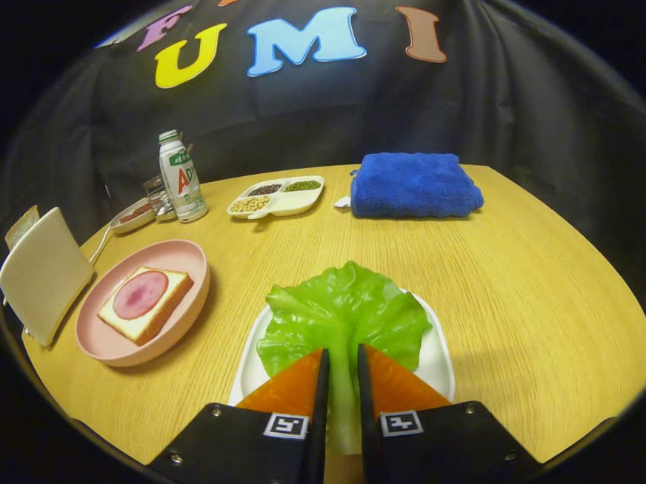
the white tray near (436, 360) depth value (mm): 130
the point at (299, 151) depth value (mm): 700
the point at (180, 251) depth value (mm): 284
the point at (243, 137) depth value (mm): 683
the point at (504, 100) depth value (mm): 464
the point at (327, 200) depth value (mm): 411
